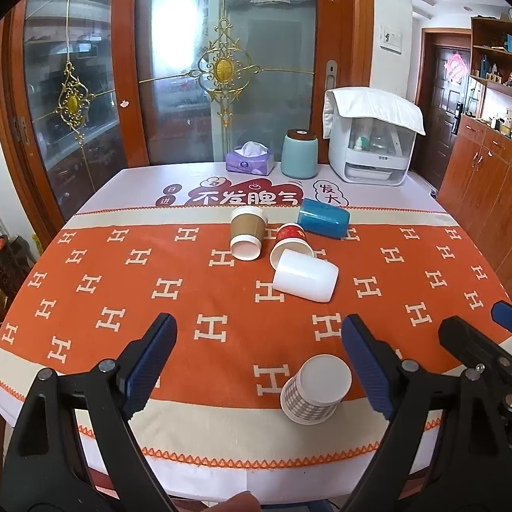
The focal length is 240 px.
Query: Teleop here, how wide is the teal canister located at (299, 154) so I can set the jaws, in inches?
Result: My estimate is 4.3 inches.
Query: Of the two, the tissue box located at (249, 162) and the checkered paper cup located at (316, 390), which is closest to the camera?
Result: The checkered paper cup is closer to the camera.
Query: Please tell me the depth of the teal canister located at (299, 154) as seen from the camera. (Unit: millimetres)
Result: Somewhere near 664 millimetres.
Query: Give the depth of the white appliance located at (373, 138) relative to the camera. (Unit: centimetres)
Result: Close to 62.2 centimetres.
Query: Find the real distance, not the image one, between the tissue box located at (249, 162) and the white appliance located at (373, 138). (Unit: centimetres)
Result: I'd say 38.8 centimetres.
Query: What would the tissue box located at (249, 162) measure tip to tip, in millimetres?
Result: 150 millimetres or so.
